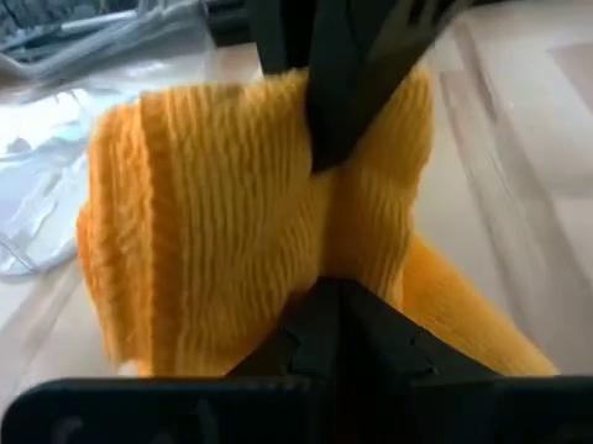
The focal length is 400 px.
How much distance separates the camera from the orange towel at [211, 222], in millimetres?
~76 mm

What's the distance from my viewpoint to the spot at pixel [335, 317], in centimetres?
~8.1 cm

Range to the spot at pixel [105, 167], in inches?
~3.0 in

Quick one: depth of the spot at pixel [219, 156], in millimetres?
~75 mm

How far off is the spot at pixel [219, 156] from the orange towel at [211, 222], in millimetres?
~13 mm

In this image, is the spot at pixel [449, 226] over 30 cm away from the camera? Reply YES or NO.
NO

